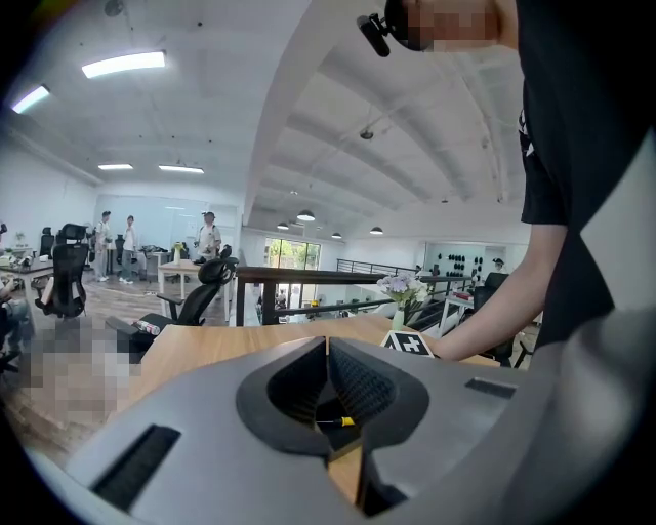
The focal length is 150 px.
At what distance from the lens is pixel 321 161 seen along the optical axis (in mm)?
3665

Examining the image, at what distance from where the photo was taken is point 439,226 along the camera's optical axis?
456.0 centimetres

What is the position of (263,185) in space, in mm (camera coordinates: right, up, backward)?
(-2253, 2757, -4993)

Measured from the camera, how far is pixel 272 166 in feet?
12.81

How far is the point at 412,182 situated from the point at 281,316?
499.5 centimetres

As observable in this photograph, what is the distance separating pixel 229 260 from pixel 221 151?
165.62 inches

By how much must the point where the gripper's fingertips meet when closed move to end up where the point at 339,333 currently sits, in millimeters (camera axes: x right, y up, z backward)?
(53, -290, -594)

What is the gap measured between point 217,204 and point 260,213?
1.99 m

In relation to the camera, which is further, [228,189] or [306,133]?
[228,189]

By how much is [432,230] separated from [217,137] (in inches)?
267.52

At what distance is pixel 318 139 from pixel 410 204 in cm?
417.1

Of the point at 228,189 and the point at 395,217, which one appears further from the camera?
the point at 395,217

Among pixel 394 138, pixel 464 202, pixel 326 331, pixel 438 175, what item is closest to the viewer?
pixel 326 331

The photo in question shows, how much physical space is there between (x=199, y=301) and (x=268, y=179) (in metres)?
5.08

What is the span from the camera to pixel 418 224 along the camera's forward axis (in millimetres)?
5076

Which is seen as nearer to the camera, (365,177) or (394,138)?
(394,138)

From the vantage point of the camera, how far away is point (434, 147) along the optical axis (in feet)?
7.80

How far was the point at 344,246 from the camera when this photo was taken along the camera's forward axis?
6.45 m

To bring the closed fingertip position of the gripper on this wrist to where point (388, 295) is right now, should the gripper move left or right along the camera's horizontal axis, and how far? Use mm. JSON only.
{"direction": "right", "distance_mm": 316}

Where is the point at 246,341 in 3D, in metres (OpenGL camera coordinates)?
(-0.313, -0.311, -0.526)

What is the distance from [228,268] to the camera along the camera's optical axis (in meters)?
0.86

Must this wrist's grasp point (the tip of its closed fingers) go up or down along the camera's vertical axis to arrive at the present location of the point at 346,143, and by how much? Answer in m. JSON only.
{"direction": "up", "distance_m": 2.678}

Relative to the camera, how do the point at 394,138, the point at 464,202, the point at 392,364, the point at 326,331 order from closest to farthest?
the point at 392,364 < the point at 326,331 < the point at 394,138 < the point at 464,202

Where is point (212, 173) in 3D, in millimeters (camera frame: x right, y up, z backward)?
(-3585, 2777, -3832)

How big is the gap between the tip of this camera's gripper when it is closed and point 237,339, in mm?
603

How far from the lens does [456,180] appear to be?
3210 mm

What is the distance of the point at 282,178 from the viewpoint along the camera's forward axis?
4518mm
